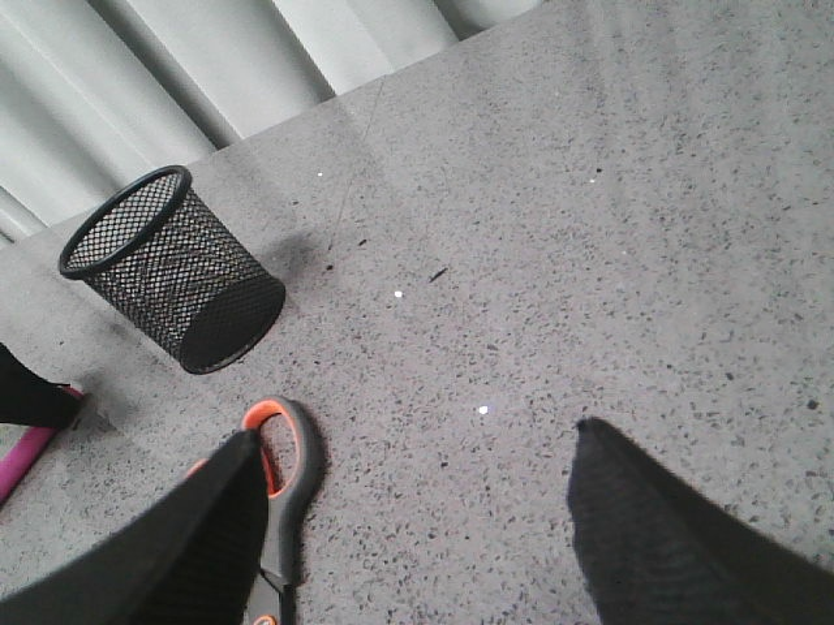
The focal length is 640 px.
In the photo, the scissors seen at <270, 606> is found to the left of the gripper.
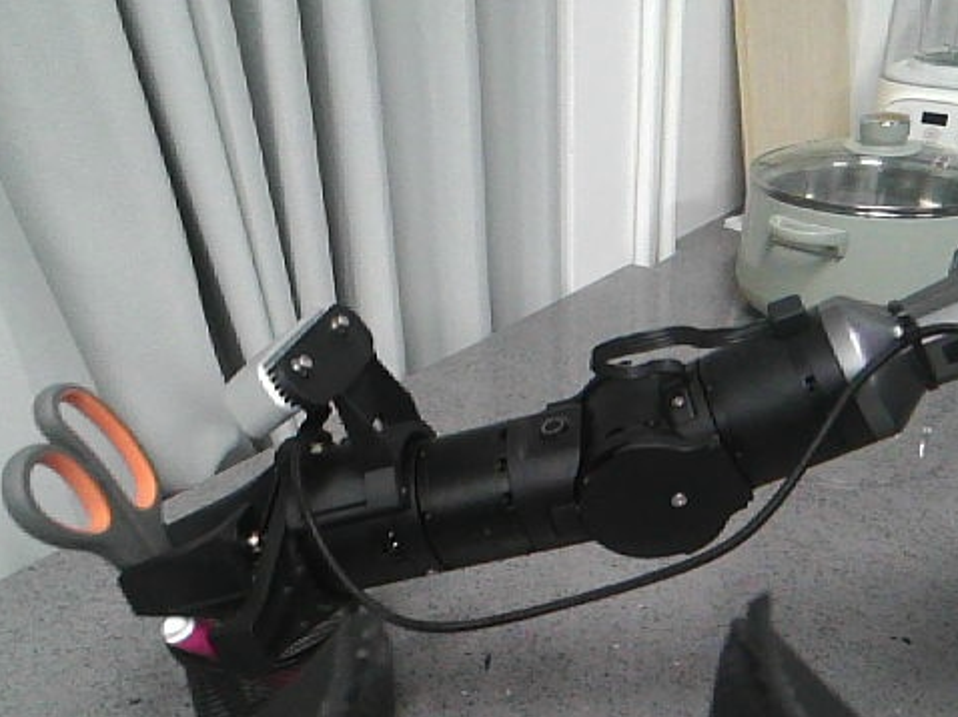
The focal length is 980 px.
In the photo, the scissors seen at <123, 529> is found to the left of the gripper.
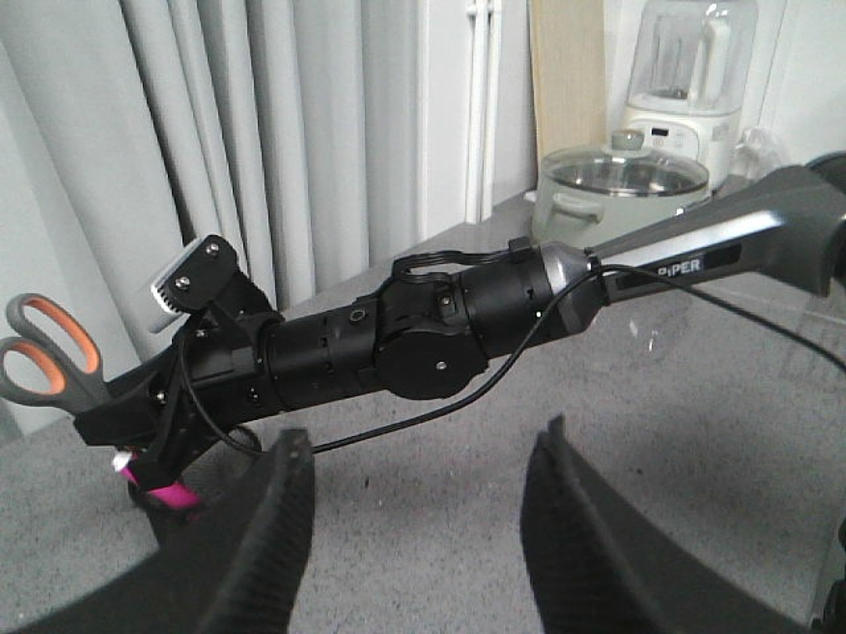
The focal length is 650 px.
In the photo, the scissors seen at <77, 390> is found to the left of the gripper.
